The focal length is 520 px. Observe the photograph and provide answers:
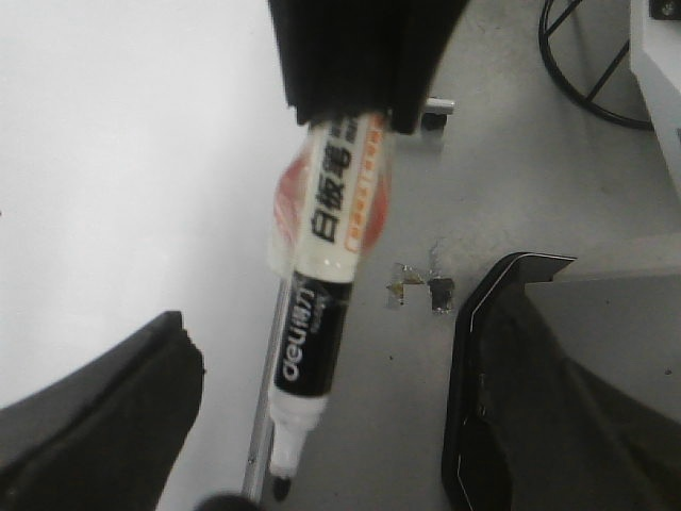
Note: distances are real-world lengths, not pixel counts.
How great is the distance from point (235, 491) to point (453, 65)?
43.38 inches

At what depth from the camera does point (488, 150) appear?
117.4 centimetres

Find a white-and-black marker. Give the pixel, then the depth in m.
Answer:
(325,233), 0.119 m

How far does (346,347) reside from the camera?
1.071 m

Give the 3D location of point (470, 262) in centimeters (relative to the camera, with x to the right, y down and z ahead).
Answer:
(27.3, 6.4, 110.3)

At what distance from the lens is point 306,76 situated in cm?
11.2

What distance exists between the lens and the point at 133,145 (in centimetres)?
31.9

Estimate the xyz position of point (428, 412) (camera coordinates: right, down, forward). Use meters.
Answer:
(0.170, 0.353, 1.025)

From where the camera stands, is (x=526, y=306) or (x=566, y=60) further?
(x=566, y=60)

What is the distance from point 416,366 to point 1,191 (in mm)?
900

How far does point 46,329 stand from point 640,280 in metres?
0.598

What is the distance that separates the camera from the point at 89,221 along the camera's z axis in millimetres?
296

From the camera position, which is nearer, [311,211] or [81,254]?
[311,211]

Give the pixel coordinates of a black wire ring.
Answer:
[597,64]

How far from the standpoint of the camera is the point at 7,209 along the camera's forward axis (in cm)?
26.4

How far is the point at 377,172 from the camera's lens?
12.1 centimetres

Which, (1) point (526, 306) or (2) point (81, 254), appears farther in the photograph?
(2) point (81, 254)

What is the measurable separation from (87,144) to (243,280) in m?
0.139

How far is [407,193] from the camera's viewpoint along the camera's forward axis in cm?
116.1
